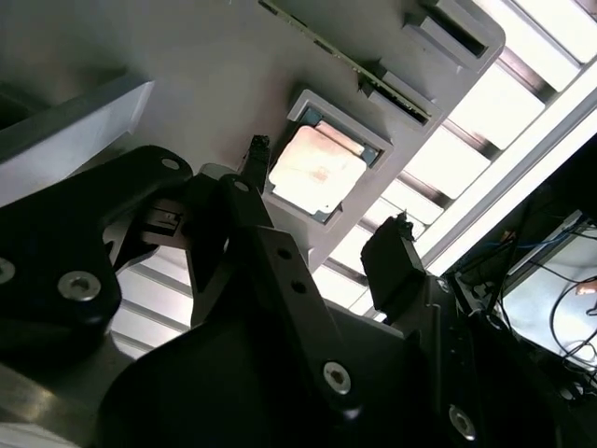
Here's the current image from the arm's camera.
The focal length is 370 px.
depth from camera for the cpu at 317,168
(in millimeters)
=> Around 199 mm.
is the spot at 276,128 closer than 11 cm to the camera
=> no
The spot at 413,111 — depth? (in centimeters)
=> Depth: 17.5 cm.
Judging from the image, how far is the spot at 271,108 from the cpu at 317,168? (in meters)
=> approx 0.040 m
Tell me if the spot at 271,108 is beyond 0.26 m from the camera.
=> no
